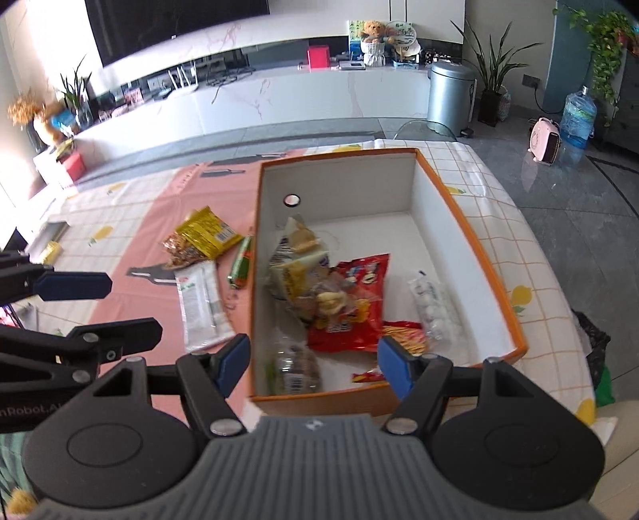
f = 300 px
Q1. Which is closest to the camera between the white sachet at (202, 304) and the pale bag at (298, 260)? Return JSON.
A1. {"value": "pale bag"}

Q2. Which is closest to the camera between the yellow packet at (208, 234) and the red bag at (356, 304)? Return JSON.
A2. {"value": "red bag"}

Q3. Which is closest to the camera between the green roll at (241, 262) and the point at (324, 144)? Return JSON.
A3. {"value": "green roll at (241, 262)"}

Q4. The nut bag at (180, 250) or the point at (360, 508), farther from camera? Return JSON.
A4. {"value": "nut bag at (180, 250)"}

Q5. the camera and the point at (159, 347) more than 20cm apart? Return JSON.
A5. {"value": true}

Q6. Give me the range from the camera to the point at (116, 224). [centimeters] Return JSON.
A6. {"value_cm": 52.3}

